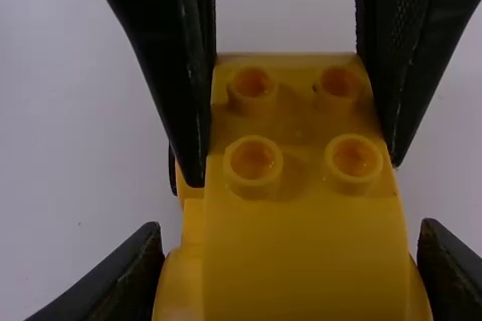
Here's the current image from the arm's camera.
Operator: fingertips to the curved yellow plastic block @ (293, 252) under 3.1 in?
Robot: yep
